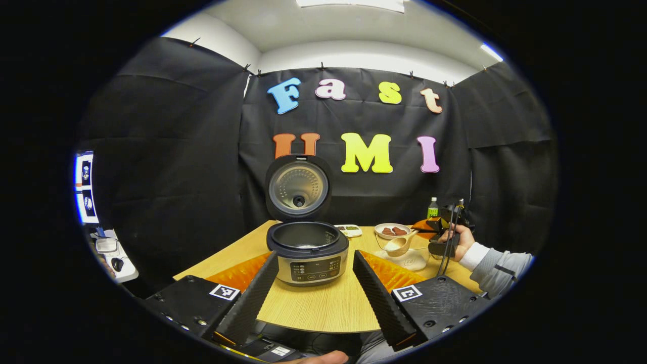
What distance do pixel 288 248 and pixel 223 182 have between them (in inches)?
31.26

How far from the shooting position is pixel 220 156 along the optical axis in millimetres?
856

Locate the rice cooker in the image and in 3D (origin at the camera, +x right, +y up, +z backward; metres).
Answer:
(308, 249), at (-0.036, -0.179, -0.352)

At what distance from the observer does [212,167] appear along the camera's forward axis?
80.9 centimetres

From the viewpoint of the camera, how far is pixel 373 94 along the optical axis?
0.991 meters

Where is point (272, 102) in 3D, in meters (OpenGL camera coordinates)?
(-0.382, 0.696, -1.028)

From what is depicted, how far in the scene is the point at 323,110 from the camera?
102.0cm

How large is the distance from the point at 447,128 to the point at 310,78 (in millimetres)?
1166

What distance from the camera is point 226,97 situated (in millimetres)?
814

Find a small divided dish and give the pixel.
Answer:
(348, 229)

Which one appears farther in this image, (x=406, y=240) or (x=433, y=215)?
(x=433, y=215)

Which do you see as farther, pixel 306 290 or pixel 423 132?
pixel 423 132

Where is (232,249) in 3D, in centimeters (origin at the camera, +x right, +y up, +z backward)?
(-36.1, -29.6, -51.4)

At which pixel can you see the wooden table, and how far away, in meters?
(324,303), 0.285 meters

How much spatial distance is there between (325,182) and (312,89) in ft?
3.083

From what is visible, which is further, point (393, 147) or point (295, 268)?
point (393, 147)

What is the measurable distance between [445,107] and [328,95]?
0.987 meters

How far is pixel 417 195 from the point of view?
3.207 ft

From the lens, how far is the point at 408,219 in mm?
990

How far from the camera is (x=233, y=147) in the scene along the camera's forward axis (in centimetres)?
95.2

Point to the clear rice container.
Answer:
(406, 256)
